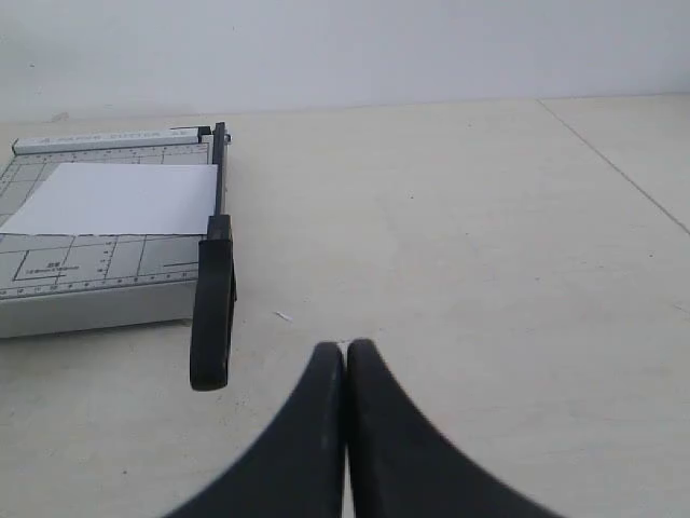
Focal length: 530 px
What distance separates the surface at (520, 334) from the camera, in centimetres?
37.0 cm, roughly.
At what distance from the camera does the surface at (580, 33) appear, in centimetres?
Somewhere near 68.4 cm.
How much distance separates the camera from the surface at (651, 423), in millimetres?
The camera is 313 mm from the surface at (651, 423).
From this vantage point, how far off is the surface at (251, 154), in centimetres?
58.3 cm.
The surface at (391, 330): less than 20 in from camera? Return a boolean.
True
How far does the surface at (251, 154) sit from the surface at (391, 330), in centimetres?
Around 29.7 cm, point to point.
